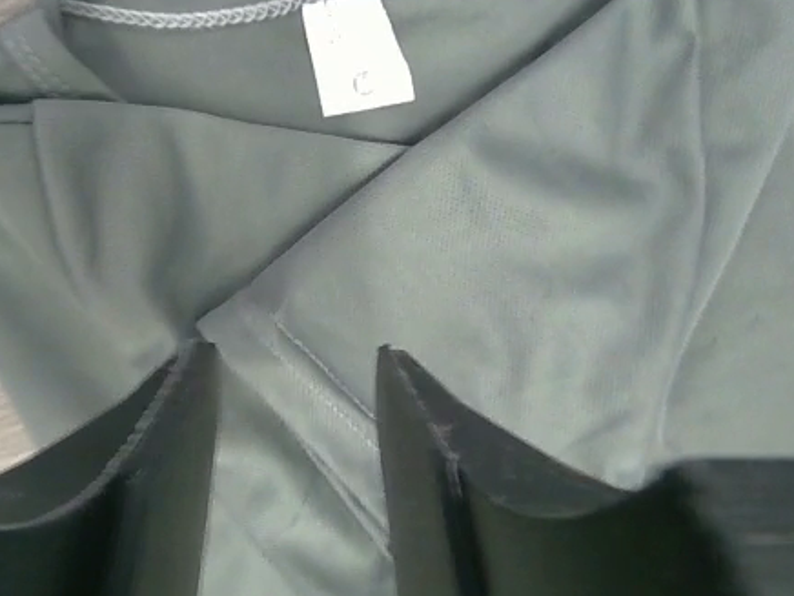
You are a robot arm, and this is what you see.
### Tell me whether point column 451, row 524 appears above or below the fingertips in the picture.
In the picture, point column 451, row 524 is below the fingertips.

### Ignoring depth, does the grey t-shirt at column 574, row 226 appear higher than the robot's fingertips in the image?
Yes.

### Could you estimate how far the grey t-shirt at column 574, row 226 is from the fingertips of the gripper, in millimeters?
About 102 mm from the grey t-shirt at column 574, row 226.

